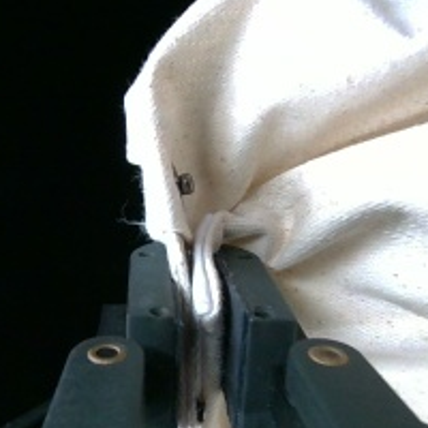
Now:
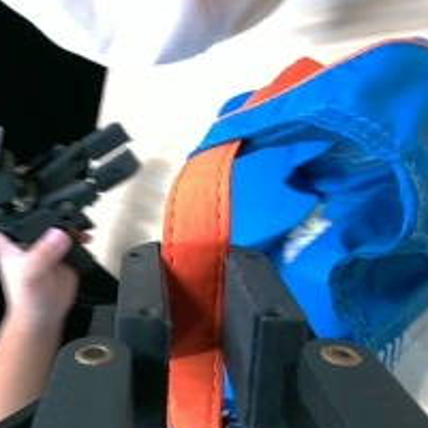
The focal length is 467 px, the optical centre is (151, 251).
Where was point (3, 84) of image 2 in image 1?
[93, 216]
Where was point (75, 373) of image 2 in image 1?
on the gripper
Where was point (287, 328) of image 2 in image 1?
on the gripper
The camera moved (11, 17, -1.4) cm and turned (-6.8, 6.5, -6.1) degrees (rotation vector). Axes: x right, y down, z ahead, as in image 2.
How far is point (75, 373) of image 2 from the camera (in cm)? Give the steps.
In image 1: it moves with the camera, so can't triangulate
Depth ≈ 6.7 cm
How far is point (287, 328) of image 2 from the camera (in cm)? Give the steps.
In image 1: it moves with the camera, so can't triangulate
Depth ≈ 7.5 cm
